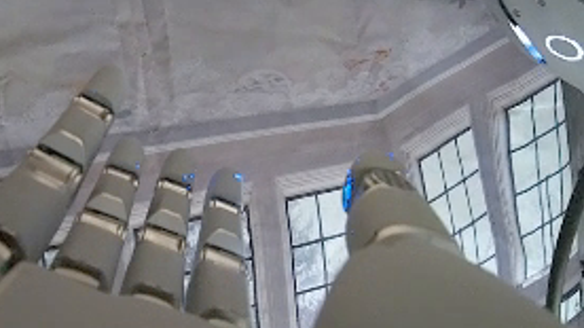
Distance of the spot at column 485, row 223 from the lens? -> 99.8 centimetres.
Say the depth of the spot at column 546, row 227. -> 109.7 centimetres.
Estimate depth: the spot at column 538, row 187. -> 108.3 centimetres.
Depth estimate for the spot at column 563, row 66, please. -> 32.0 centimetres.
Which is at a greater distance from the camera, the spot at column 214, row 34 or the spot at column 371, row 77? -> The spot at column 371, row 77.
